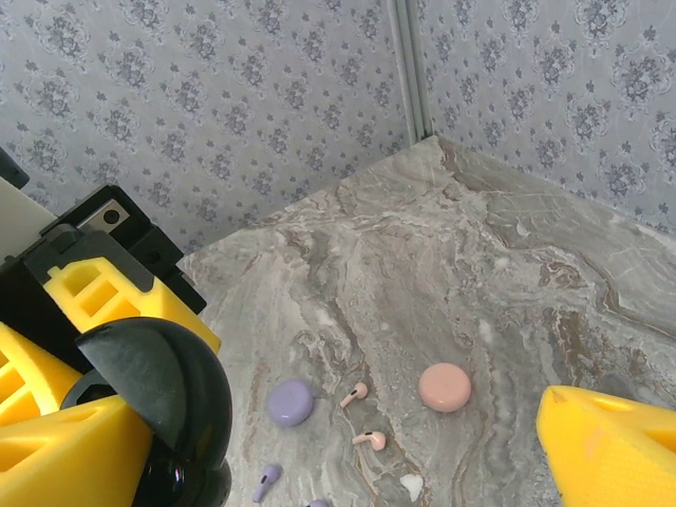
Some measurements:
Tell me whether the lilac disc @ (x=289, y=402) is closer to the camera than the table @ (x=507, y=275). Reply YES or NO.
=> YES.
What is the depth value of the pink disc @ (x=445, y=387)? Tell me briefly.
=> The depth is 15.5 inches.
Which one is closer up, pixel (x=86, y=218) or pixel (x=160, y=333)? Tell me briefly.
=> I'd say pixel (x=160, y=333).
